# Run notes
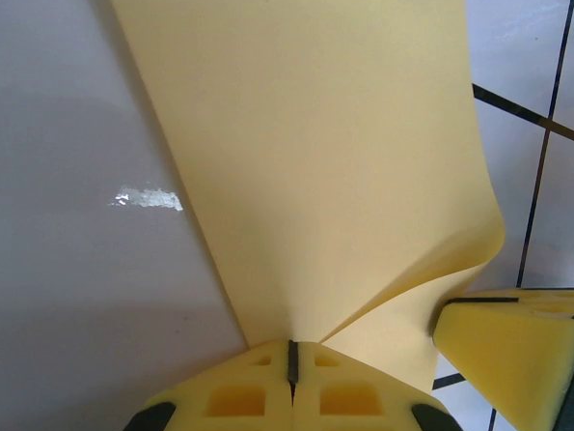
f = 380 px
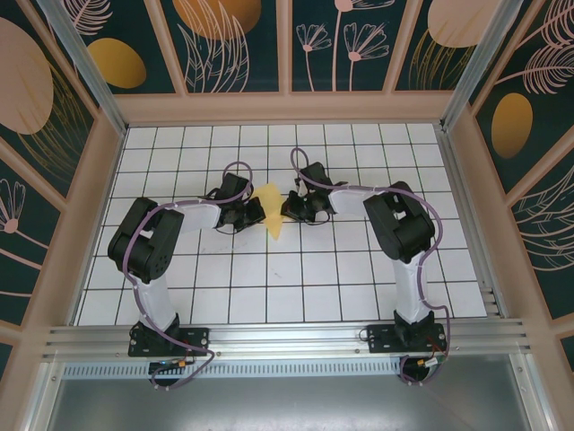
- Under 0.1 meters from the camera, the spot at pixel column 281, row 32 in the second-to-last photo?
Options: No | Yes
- Yes
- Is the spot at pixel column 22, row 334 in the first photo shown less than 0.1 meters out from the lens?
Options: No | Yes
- Yes
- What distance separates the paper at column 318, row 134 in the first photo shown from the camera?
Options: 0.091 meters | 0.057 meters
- 0.091 meters
